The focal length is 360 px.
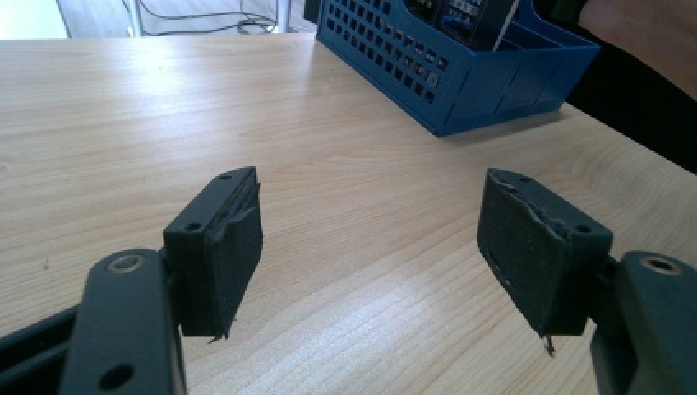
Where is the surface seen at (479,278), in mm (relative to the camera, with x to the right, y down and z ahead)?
(89, 55, 238)

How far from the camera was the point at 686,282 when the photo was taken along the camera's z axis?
0.06 meters

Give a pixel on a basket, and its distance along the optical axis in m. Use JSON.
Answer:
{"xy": [459, 78], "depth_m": 0.326}

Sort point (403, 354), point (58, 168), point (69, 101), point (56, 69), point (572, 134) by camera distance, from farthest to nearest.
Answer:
point (572, 134), point (56, 69), point (69, 101), point (58, 168), point (403, 354)

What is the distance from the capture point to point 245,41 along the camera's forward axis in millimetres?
440

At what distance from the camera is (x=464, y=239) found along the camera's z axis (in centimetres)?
26.3

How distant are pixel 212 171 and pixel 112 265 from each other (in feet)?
0.66

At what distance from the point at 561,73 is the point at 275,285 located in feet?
1.36

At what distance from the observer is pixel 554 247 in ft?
0.24

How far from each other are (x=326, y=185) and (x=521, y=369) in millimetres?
174

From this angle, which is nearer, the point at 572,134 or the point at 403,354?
the point at 403,354

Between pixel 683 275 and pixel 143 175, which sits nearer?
pixel 683 275

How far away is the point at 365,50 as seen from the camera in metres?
0.42

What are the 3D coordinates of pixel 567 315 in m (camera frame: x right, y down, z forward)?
(0.048, 0.026, 0.077)

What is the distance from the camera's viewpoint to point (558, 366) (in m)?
0.20

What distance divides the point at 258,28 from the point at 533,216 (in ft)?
7.15

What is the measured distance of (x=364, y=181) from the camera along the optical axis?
28.8cm

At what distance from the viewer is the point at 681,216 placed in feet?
1.15
